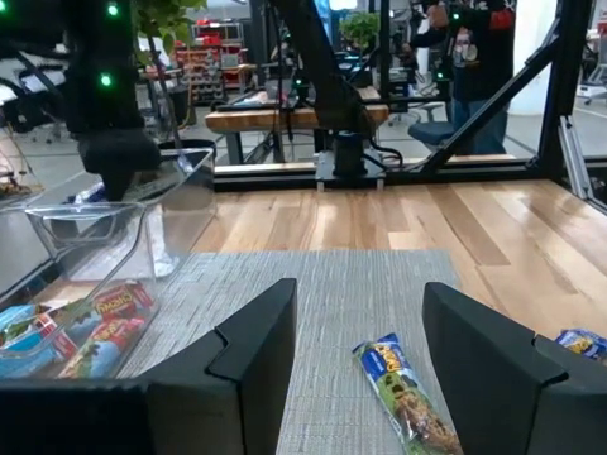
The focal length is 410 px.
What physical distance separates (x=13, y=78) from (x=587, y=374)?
43.9 centimetres

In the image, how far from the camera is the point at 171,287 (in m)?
0.479

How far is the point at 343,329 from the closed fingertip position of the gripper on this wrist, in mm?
278

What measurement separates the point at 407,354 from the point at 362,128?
1.553ft

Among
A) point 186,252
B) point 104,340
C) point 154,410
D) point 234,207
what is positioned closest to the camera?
point 154,410

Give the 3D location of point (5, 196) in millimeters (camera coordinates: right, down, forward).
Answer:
(-2478, -258, 3567)

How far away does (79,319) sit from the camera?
37.1 cm

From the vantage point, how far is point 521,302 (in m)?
0.387

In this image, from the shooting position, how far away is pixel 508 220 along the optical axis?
1.837 ft

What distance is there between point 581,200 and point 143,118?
2.056 feet

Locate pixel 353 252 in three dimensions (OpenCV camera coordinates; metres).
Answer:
(0.064, 0.031, 0.516)

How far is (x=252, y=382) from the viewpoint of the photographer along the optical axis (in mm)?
64

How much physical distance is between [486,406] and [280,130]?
185.1 centimetres

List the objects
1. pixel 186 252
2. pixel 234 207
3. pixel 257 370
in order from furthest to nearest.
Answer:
pixel 234 207 → pixel 186 252 → pixel 257 370

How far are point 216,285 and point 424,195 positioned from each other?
1.271 ft

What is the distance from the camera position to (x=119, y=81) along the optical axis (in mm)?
399

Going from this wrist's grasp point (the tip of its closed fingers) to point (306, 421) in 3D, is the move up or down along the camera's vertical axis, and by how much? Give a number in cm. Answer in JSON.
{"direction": "down", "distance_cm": 11.7}

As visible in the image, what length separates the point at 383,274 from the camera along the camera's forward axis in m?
0.457

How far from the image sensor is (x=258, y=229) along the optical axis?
606 millimetres

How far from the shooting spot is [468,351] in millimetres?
78

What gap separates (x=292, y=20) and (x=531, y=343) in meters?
0.614

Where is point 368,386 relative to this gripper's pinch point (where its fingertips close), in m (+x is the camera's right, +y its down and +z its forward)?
(0.032, 0.101, 0.199)

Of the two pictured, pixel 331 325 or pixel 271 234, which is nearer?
pixel 331 325

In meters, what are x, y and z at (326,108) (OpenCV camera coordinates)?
(0.041, -0.201, 0.690)

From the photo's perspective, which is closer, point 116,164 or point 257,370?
point 257,370

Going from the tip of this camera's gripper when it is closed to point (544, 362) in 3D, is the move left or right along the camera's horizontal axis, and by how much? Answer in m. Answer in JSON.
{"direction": "right", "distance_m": 0.020}

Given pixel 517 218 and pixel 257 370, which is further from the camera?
pixel 517 218
